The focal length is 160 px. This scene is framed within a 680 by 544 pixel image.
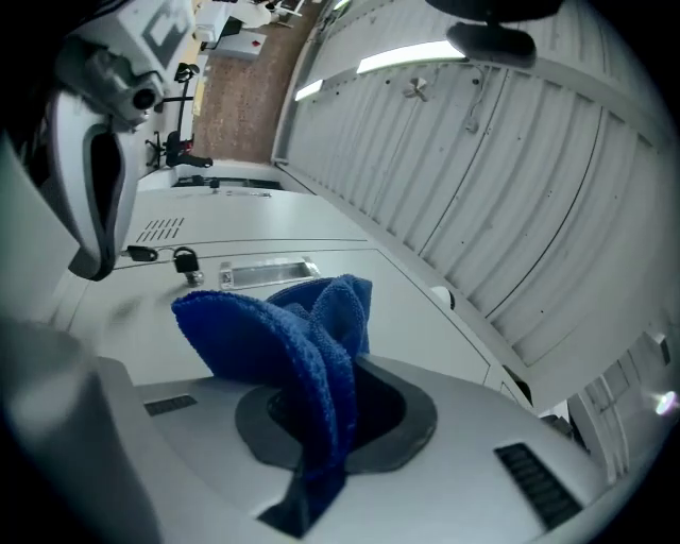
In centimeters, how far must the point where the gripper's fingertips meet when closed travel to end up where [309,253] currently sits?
14.2

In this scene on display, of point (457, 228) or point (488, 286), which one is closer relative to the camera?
point (488, 286)

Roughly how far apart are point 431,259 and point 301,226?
4.218 ft

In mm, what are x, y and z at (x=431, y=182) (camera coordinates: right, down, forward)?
(763, -756, 1148)

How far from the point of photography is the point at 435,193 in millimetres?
1145

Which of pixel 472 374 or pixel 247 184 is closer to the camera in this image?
pixel 472 374

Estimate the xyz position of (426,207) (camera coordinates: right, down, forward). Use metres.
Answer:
(0.728, -0.548, 1.227)

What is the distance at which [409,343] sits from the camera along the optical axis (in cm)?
15.1

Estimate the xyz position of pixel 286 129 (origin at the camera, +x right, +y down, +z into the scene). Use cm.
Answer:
(-143.9, -373.2, 325.6)

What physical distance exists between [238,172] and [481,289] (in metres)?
4.696

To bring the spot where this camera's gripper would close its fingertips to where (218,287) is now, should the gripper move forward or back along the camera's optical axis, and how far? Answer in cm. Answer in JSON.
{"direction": "forward", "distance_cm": 2.2}

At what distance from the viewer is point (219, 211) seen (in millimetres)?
229

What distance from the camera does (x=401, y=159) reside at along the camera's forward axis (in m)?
1.342

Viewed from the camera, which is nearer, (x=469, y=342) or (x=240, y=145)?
(x=469, y=342)

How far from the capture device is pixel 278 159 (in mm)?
3660

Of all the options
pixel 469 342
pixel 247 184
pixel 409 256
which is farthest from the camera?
pixel 247 184

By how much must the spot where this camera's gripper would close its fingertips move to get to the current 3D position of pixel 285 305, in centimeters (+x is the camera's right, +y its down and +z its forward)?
(-3.7, -2.6, 1.4)

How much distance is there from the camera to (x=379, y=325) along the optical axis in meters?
0.159

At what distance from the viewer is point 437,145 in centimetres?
103.0

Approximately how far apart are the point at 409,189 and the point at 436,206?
0.322 meters

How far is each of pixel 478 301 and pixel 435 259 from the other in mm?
474

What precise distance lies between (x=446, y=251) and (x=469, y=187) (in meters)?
0.520

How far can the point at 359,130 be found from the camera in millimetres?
1691

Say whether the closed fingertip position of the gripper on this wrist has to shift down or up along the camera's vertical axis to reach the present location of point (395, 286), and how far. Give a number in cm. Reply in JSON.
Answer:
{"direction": "up", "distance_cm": 3.2}

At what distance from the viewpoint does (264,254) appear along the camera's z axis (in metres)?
0.185

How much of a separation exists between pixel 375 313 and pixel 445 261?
127.3 cm

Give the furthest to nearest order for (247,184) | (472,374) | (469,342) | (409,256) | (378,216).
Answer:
(247,184) → (378,216) → (409,256) → (469,342) → (472,374)
